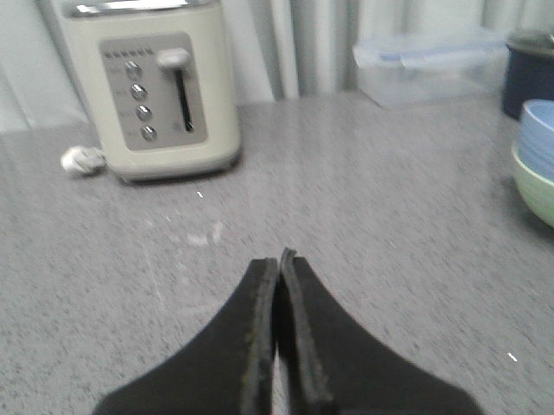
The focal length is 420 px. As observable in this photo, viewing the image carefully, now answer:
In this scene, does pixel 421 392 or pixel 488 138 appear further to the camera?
pixel 488 138

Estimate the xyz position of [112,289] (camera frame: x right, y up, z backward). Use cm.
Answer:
(-12.6, -7.7, -32.6)

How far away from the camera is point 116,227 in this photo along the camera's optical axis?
0.401 m

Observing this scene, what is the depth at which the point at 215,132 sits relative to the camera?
17.58 inches

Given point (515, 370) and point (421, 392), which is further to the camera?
point (515, 370)

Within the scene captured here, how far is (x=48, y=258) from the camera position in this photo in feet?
1.206

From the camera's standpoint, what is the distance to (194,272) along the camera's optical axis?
0.335m

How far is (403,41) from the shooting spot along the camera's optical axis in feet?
2.182

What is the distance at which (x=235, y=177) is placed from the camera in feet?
1.553

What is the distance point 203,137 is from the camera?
0.443m

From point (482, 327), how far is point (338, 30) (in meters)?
0.544

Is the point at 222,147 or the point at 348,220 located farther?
the point at 222,147

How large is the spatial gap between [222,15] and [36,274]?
0.287 m

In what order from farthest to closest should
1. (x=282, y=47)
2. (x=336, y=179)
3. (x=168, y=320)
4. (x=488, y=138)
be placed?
1. (x=282, y=47)
2. (x=488, y=138)
3. (x=336, y=179)
4. (x=168, y=320)

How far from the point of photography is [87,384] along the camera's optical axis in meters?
0.254

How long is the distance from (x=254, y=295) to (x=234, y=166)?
407 mm

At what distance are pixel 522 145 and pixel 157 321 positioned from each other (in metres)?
0.305

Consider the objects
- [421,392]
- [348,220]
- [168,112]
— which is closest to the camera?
[421,392]

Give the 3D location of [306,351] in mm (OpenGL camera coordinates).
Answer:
(5, -28, -74)

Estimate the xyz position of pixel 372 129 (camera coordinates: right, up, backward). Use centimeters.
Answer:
(12.8, 7.9, -57.1)

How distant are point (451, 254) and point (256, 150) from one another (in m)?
0.280

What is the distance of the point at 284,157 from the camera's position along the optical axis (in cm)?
51.2

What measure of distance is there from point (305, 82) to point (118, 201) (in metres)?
0.400
